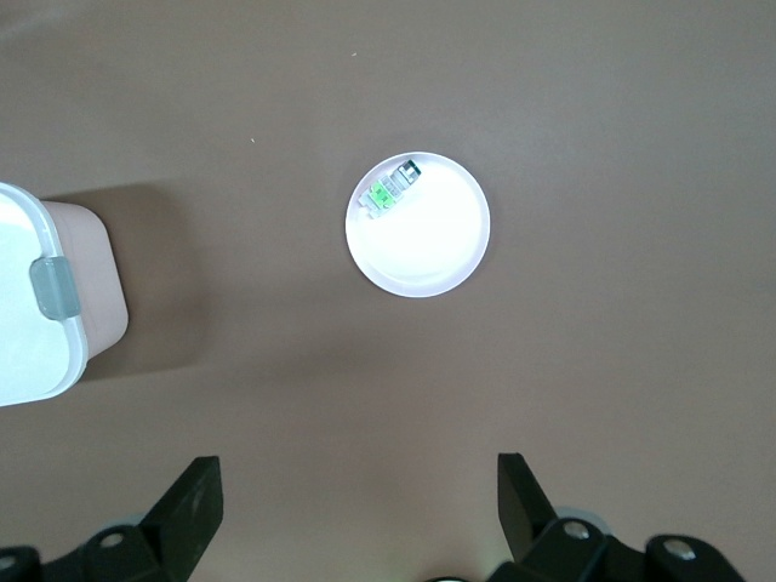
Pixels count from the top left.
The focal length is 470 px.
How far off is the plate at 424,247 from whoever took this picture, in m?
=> The plate at 424,247 sits about 0.615 meters away.
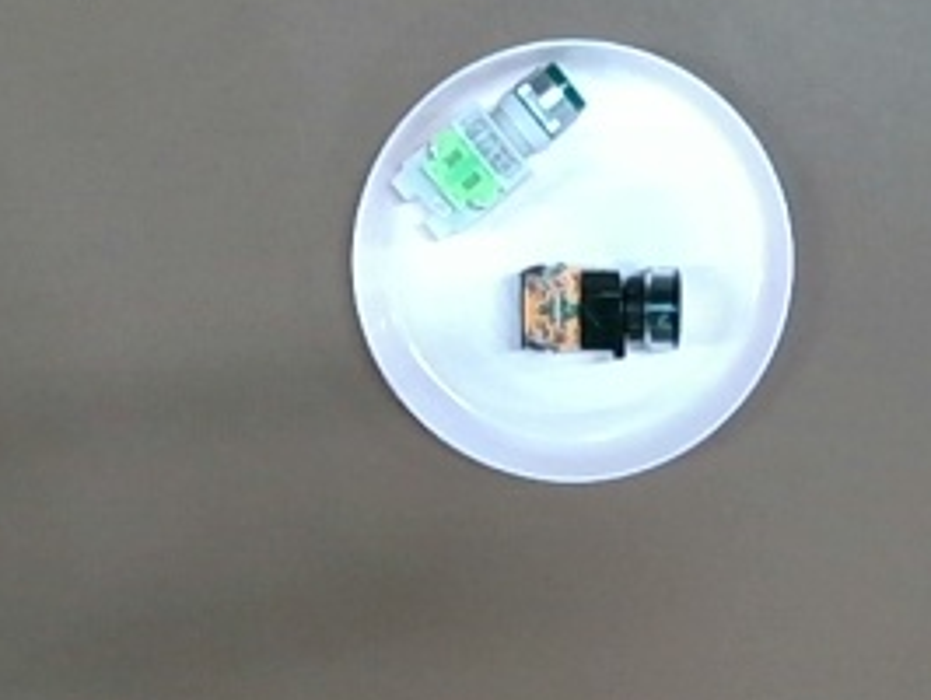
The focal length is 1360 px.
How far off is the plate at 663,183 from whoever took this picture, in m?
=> The plate at 663,183 sits about 0.570 meters away.
